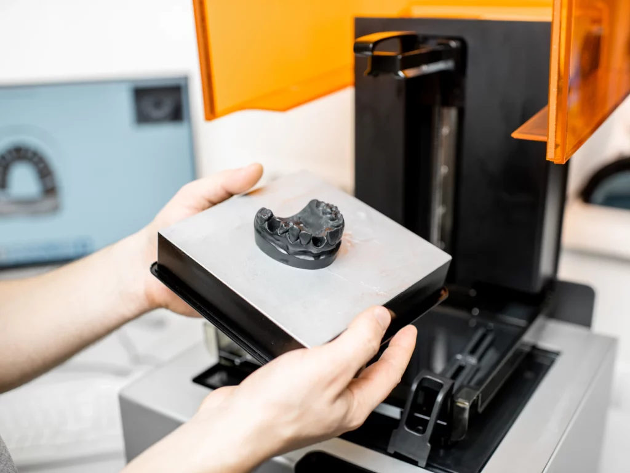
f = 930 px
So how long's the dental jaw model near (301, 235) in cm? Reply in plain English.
Somewhere around 6.0 centimetres.
